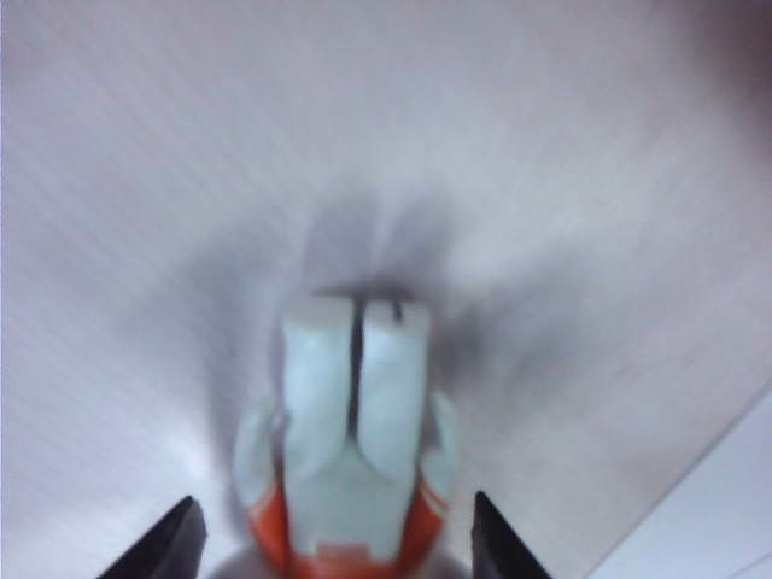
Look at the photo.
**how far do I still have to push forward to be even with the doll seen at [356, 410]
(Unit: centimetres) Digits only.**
0.6

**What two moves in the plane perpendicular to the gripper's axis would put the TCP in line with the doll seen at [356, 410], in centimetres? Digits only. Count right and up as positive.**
0.3, 1.5

